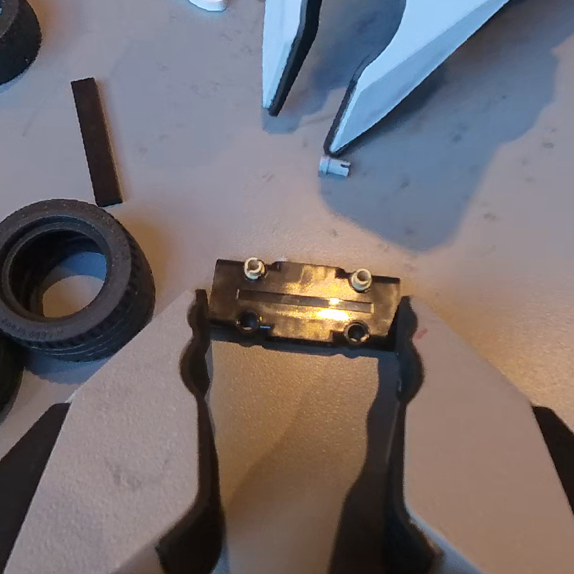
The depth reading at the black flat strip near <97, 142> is 17.3 cm.
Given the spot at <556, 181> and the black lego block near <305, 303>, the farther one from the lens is the spot at <556, 181>.
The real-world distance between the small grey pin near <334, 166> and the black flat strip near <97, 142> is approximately 7.9 cm.
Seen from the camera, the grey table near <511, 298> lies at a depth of 15.5 cm.
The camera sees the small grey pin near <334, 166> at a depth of 16.8 cm.
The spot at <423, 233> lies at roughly 16.3 cm from the camera.
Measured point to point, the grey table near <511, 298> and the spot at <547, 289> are 1.2 cm apart.
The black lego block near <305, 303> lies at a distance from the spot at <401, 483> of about 7.9 cm.
